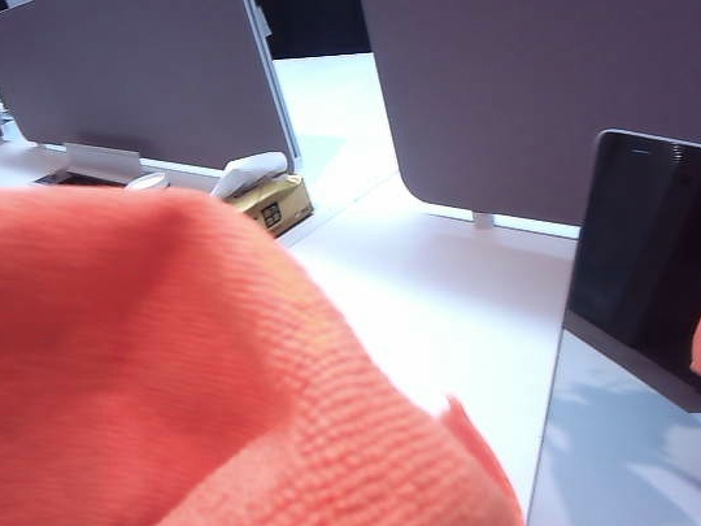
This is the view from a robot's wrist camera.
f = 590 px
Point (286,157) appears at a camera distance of 808 millimetres.
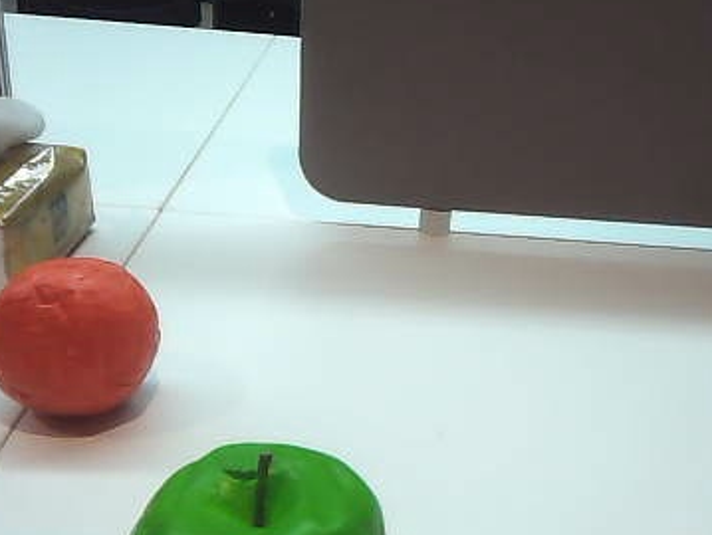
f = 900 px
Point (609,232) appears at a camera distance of 685 millimetres.
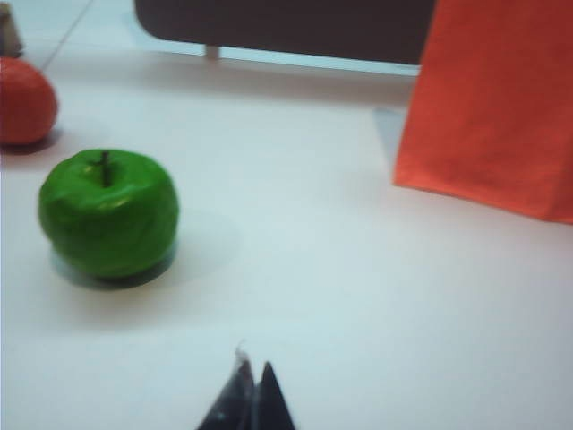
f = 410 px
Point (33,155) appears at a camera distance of 355 millimetres.
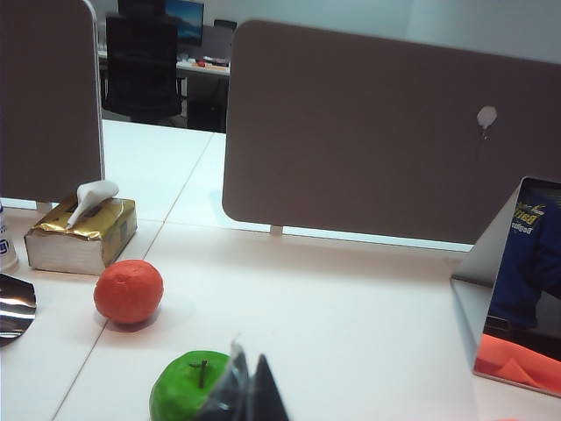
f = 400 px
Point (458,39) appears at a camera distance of 3552 millimetres.
